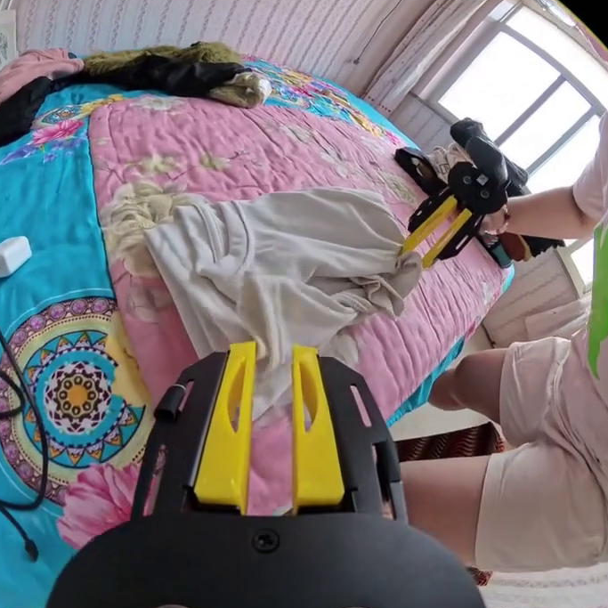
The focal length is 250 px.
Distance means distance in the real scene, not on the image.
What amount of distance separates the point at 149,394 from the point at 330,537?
231mm

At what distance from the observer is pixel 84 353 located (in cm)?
18.8

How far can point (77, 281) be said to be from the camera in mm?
217

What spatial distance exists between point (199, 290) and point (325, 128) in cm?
93.4

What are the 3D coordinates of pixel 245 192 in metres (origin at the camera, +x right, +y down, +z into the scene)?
(-0.102, -0.207, 0.434)

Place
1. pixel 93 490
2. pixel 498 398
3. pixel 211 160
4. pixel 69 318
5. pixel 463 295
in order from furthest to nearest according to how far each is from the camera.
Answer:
pixel 463 295 > pixel 498 398 > pixel 211 160 > pixel 69 318 > pixel 93 490

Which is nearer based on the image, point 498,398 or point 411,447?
point 498,398

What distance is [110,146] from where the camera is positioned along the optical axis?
35.3 centimetres

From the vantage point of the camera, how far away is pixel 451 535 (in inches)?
9.31

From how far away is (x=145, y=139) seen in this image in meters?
0.399

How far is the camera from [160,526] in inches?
1.41

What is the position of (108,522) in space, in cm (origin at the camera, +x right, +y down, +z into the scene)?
(-18.0, 19.7, 12.4)

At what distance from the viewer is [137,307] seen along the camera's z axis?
8.90 inches

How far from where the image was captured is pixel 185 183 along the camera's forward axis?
38.0 centimetres

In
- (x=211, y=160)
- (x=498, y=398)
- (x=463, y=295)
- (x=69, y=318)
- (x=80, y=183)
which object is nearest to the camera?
(x=69, y=318)

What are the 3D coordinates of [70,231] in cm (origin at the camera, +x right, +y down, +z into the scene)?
(-31.9, -11.8, 25.0)

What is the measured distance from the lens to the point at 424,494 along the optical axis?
307mm

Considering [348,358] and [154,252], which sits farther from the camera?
[348,358]

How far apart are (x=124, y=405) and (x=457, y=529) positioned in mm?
479

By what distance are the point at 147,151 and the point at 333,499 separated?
0.570m

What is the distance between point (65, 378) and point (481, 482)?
559mm

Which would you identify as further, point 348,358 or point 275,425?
point 348,358

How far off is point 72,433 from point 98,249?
8.78 inches
